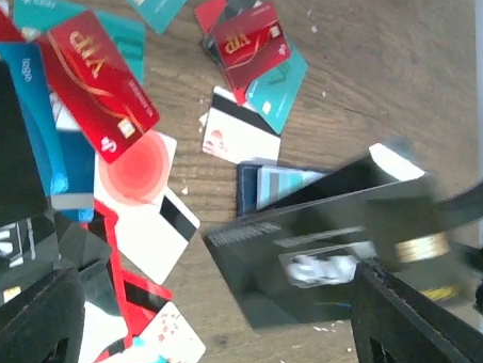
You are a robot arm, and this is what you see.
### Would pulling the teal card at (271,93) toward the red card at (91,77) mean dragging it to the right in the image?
No.

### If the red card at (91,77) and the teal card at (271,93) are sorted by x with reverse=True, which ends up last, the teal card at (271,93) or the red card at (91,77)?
The red card.

